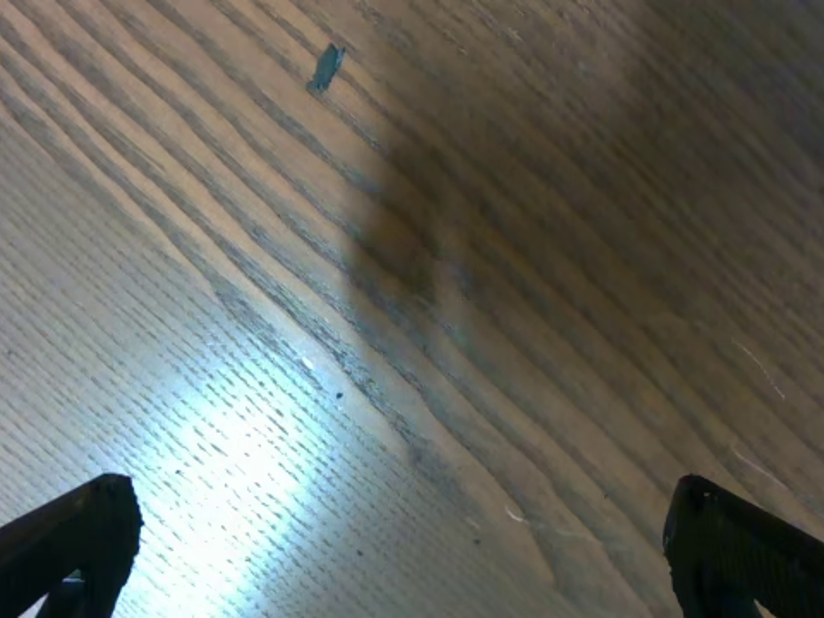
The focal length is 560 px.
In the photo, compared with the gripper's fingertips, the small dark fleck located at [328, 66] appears higher.
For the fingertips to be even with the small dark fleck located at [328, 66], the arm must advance 11 cm.
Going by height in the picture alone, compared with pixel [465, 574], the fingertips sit higher.
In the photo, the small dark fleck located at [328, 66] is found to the left of the gripper.
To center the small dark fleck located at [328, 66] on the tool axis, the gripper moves 2 cm left and 6 cm up.
